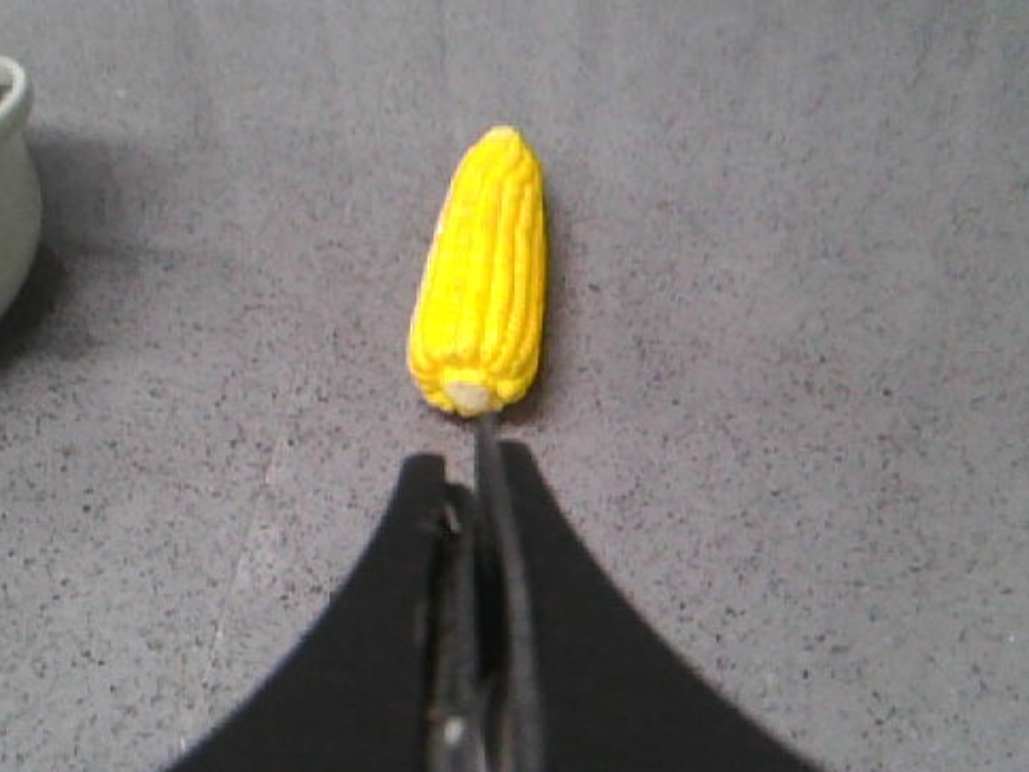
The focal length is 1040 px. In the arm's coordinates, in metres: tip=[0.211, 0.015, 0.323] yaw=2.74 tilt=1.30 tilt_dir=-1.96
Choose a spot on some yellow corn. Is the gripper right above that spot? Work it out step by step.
Yellow corn: pixel (483, 290)
Going straight down, the gripper lands: below the image
Error right in the image ≈ -0.002 m
Error up in the image ≈ 0.239 m
Image right, in the arm's axes = (cos(yaw), sin(yaw)) = (cos(2.74), sin(2.74)) = (-0.920, 0.391)
Image up, in the arm's axes = (-sin(yaw), cos(yaw)) = (-0.391, -0.920)
Move = error right × image right + error up × image up = -0.002 × (-0.920, 0.391) + 0.239 × (-0.391, -0.920) = (-0.092, -0.221) m
Goal = tip + move = (0.211, 0.015) + (-0.092, -0.221) = (0.119, -0.206) m
Length of the move = √((-0.092)² + (-0.221)²) = 0.239 m
Lined up (within 0.02 m)? 0.239 ≥ 0.02, so no
